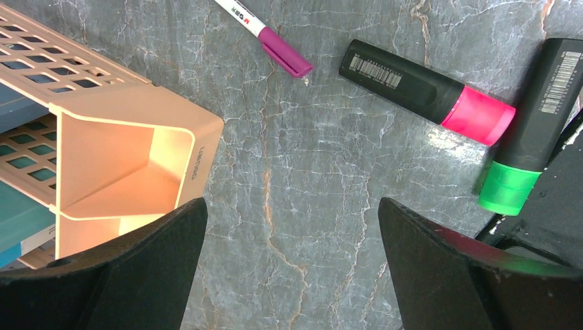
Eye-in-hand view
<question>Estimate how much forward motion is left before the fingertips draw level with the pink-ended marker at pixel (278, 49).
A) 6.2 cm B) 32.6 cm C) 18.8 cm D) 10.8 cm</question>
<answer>D)</answer>
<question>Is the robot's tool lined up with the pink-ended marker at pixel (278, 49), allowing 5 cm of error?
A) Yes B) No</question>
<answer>A)</answer>
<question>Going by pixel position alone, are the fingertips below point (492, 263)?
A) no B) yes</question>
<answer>A)</answer>
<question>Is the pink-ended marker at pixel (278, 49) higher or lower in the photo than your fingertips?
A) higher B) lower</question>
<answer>A)</answer>
